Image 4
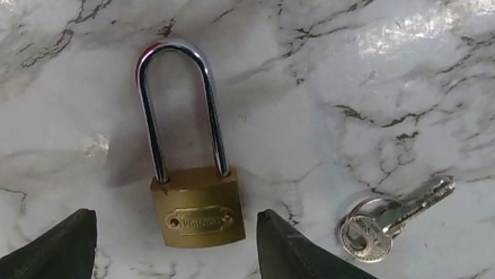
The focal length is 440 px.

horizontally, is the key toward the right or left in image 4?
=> right
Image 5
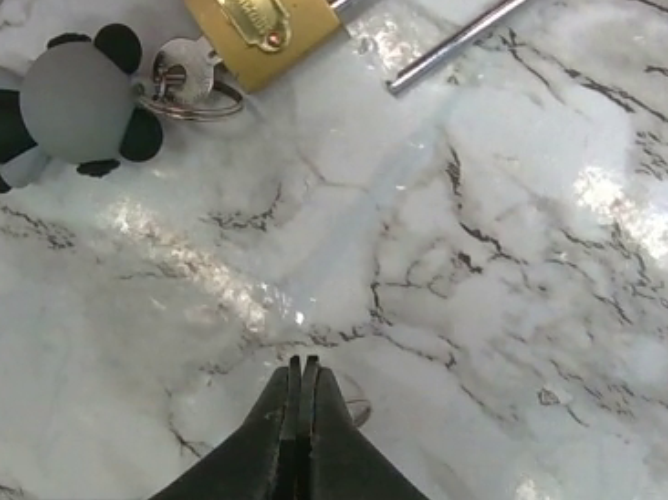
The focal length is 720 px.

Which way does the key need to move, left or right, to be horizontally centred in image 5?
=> right
